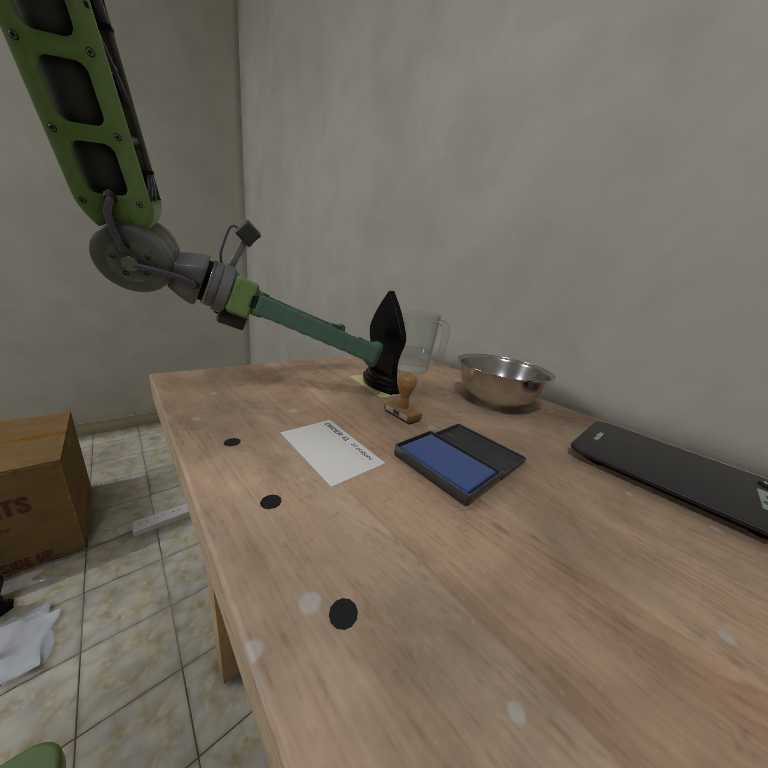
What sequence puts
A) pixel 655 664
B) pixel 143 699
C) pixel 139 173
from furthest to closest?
pixel 143 699 > pixel 139 173 > pixel 655 664

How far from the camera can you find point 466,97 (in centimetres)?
69.0

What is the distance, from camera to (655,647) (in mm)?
189

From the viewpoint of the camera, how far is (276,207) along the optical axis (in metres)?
1.50

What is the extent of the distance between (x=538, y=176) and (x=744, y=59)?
270mm

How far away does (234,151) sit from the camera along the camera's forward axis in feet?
5.57

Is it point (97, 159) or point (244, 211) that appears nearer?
point (97, 159)

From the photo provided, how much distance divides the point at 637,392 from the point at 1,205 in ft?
7.80

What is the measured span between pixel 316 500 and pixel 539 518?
22.4 cm

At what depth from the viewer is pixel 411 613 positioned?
191 mm

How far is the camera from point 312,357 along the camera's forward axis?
4.719 ft

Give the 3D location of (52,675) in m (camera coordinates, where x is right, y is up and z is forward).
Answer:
(-0.850, -0.747, 0.732)

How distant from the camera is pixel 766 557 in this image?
0.907 ft

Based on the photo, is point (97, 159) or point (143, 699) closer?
point (97, 159)

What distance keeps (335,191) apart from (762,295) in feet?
3.91

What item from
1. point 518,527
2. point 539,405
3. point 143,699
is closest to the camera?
point 518,527

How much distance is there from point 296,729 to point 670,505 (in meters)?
0.43

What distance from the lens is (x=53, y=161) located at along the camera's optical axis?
4.231 feet

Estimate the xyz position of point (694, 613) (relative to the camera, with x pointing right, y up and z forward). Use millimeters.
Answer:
(233, -172, 215)

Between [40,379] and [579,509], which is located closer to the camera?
[579,509]

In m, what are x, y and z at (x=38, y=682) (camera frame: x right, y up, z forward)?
(-0.868, -0.750, 0.718)

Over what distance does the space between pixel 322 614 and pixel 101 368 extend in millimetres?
2137

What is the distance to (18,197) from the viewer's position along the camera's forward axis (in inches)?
49.60
